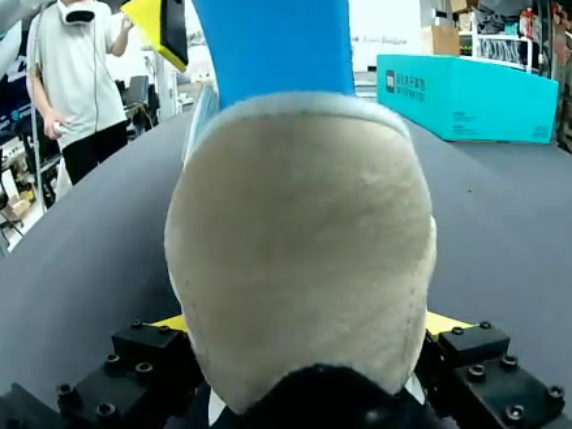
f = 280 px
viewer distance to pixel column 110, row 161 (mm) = 498
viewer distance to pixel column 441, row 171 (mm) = 283
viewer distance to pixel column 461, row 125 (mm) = 356
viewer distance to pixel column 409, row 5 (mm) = 3341
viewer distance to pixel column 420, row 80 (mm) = 415
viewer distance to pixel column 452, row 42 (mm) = 1925
